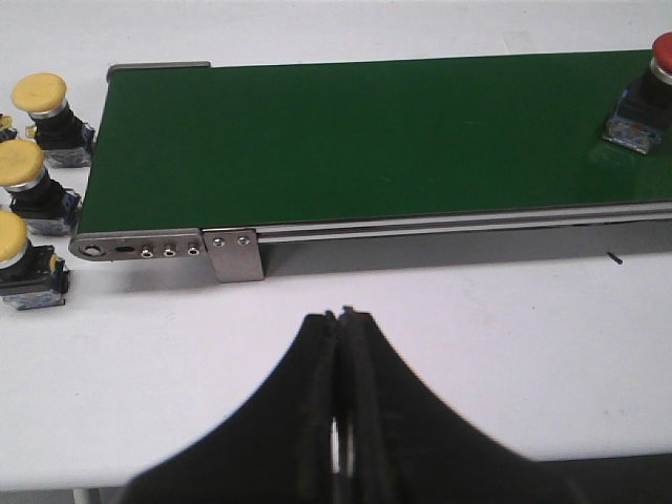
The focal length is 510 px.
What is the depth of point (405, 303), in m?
0.378
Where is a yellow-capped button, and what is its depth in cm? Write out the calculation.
Pixel: (38, 91)
Opposite edges: (13, 92), (65, 92)
Size in the image = 65 - 13 = 52 px
Actual size ≈ 3.7 cm
Distance from the camera = focal length × actual size / size in the image = 510 × 3.7 / 52 = 36.3 cm
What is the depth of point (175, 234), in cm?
32.1
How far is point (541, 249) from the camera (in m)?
0.405
